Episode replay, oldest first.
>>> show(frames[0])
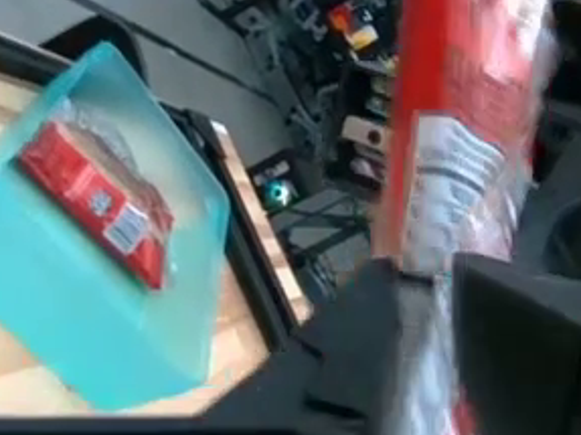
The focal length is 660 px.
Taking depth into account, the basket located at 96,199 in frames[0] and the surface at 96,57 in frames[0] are 5.5 inches apart.
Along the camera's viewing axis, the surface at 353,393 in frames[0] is 2.6 inches out.
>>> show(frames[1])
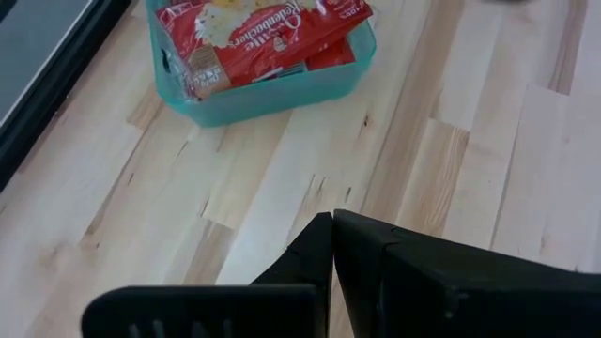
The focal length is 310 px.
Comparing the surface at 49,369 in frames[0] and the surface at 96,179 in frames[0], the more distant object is the surface at 96,179 in frames[0].
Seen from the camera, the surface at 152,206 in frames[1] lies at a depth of 11.3 inches.
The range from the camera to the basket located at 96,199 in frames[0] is 19.0 inches.
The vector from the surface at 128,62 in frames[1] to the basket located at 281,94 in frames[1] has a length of 7.3 inches.
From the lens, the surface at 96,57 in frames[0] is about 21.7 inches away.
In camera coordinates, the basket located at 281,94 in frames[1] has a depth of 11.2 inches.
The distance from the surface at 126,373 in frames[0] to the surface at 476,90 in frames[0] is 14.5 inches.
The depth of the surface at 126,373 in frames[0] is 17.1 inches.
